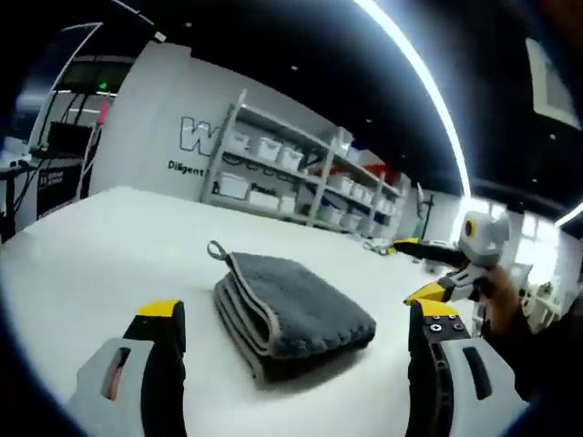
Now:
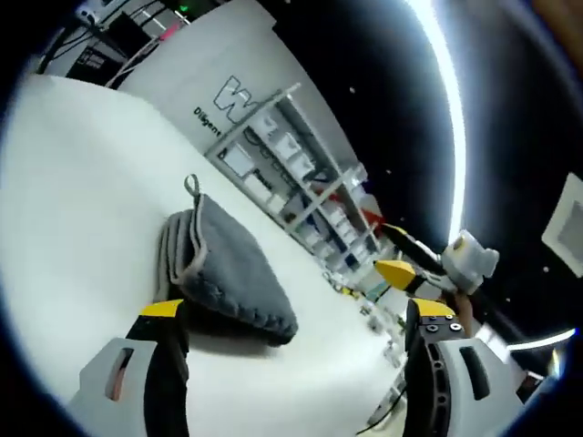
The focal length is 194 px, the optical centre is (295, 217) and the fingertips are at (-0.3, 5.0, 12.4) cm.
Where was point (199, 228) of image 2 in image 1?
[251, 292]
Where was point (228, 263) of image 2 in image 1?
[297, 309]
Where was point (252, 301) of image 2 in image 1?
[333, 328]
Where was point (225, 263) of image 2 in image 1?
[295, 312]
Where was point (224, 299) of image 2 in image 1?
[312, 344]
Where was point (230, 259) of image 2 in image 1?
[296, 305]
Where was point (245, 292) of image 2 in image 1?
[323, 325]
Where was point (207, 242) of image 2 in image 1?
[268, 304]
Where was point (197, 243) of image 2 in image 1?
[260, 310]
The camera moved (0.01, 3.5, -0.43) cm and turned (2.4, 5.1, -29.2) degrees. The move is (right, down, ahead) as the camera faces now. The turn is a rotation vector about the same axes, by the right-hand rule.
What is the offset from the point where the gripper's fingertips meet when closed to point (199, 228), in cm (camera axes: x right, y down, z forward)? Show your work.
Match in image 1: (251, 292)
Lens distortion: too large to triangulate
Estimated depth ~ 18.5 cm
Right of the camera ~ -10.0 cm
Down from the camera ~ 1.1 cm
From the fingertips = (right, down, depth) - fingertips = (-10.0, 1.1, 18.5) - (-0.3, 5.0, 12.4) = (-9.7, -3.9, 6.1) cm
Between the fingers? no
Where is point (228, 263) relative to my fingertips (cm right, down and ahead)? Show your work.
Match in image 1: (297, 309)
Lens distortion: too large to triangulate
Estimated depth ~ 17.7 cm
Right of the camera ~ -6.5 cm
Down from the camera ~ 4.4 cm
From the fingertips = (right, down, depth) - fingertips = (-6.5, 4.4, 17.7) - (-0.3, 5.0, 12.4) = (-6.2, -0.6, 5.3) cm
Between the fingers? no
